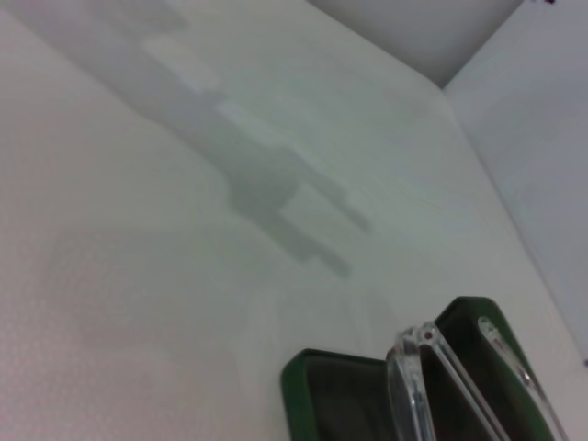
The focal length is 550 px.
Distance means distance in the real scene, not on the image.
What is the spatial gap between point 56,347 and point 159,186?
0.359 feet

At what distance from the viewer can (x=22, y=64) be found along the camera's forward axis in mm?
287

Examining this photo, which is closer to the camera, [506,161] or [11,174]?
[11,174]

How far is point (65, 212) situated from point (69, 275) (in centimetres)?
3.3

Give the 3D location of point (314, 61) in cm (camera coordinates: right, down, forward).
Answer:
(1.3, -14.9, 51.5)

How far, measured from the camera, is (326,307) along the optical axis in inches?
12.07

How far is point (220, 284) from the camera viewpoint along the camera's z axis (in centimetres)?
27.1

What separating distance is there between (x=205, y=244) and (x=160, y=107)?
0.332ft

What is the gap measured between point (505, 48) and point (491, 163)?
0.434ft

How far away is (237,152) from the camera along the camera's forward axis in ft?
1.152

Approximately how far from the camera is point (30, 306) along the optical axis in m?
0.207

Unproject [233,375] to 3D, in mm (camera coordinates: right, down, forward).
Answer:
(-29, 66, 242)

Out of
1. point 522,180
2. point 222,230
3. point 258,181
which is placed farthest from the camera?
point 522,180

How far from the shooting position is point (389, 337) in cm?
32.1

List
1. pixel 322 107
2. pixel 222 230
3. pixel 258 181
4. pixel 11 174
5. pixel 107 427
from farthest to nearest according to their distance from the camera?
1. pixel 322 107
2. pixel 258 181
3. pixel 222 230
4. pixel 11 174
5. pixel 107 427

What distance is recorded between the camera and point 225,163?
33.7 cm

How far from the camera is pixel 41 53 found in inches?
11.86

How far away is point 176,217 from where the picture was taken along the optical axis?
0.283 meters

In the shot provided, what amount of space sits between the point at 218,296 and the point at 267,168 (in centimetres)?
11.9

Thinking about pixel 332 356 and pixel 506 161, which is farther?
pixel 506 161

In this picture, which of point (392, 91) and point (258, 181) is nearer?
point (258, 181)

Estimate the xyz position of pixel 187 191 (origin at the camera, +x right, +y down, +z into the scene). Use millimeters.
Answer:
(-61, -17, 301)

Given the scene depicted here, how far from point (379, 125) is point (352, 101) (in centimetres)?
3.3
